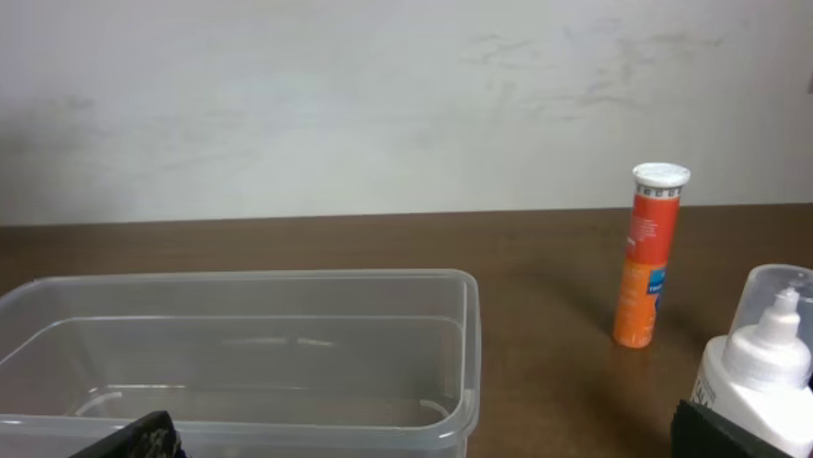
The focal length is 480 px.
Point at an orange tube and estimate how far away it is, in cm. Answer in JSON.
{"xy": [662, 178], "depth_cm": 30.5}
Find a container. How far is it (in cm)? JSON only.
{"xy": [310, 367], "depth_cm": 34.1}
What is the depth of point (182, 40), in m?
0.574
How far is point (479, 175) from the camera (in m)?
0.620
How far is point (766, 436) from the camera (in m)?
0.187
